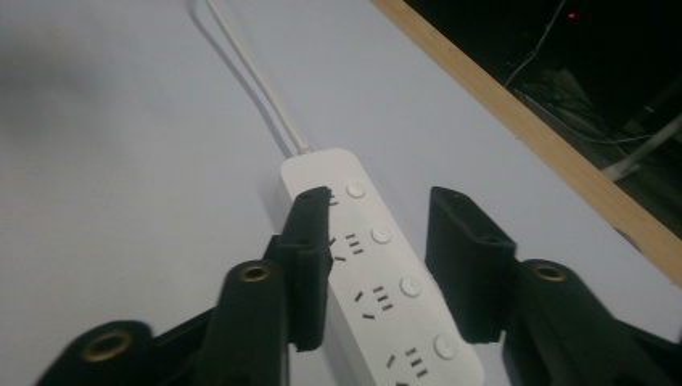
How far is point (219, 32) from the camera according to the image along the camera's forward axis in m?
0.413

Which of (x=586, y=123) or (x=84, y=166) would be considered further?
(x=586, y=123)

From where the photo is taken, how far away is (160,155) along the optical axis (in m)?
0.293

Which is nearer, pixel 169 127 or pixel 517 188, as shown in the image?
pixel 169 127

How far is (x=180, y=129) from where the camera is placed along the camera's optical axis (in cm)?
31.4

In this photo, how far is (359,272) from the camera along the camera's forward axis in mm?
233

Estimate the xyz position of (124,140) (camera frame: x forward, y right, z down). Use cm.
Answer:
(29.4, -18.3, -4.4)

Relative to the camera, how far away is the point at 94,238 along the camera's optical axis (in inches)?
9.46

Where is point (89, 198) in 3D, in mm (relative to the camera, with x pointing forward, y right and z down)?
(257, -186, 4)

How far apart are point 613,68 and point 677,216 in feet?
2.411

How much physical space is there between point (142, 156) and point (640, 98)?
1976mm

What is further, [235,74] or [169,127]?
[235,74]

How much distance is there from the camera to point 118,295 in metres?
0.223

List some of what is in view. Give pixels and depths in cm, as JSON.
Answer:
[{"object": "strip", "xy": [378, 282], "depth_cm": 23.1}]

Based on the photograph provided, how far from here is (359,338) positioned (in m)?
0.208

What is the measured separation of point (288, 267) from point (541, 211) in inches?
13.67

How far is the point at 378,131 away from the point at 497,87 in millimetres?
229

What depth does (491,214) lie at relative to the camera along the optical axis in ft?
1.085
